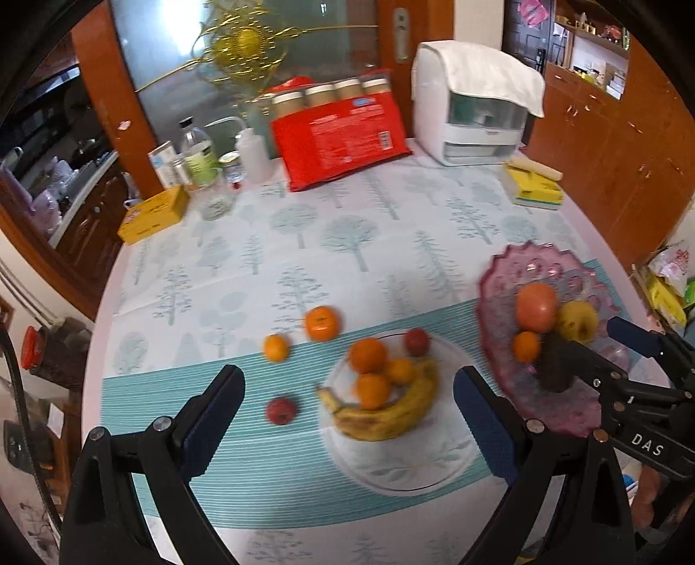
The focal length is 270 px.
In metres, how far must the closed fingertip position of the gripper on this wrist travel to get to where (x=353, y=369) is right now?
0.195

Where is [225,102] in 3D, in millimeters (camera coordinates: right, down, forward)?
(-295, -470, 481)

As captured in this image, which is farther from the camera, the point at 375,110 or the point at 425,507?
the point at 375,110

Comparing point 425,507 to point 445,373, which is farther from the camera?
point 445,373

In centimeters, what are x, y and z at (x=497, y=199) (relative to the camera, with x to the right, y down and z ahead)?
(31.9, -20.1, 47.3)

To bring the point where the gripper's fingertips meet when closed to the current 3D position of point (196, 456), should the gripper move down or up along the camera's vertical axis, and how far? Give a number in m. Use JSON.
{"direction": "down", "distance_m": 0.018}

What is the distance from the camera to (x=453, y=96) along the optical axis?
38.2 cm

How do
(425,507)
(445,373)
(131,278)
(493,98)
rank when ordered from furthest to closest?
(131,278), (493,98), (445,373), (425,507)

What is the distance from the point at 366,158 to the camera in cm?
50.9

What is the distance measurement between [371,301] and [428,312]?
81 mm

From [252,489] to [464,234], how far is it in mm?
495

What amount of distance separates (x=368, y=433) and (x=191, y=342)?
283 mm

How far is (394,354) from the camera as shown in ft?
1.061

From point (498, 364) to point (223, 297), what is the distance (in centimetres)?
39.0

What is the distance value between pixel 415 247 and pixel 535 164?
0.352 metres

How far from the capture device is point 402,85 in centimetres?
50.2

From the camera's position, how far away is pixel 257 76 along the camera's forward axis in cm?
44.2

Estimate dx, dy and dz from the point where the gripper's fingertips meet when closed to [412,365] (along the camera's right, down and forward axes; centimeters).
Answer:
(7.4, 4.5, 15.6)

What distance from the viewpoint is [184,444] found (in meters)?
0.062

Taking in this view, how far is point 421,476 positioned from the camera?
0.789ft

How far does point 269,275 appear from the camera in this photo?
0.404 metres

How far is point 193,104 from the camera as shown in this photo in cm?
45.1

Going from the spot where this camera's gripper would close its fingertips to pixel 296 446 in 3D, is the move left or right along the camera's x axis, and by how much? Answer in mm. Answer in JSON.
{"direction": "left", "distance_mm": 57}

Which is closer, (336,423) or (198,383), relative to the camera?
(336,423)

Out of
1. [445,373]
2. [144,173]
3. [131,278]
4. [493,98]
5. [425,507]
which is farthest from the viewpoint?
[144,173]

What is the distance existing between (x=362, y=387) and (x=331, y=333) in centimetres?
7.9

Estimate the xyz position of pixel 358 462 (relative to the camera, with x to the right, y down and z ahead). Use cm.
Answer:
(1.4, 18.6, 25.7)
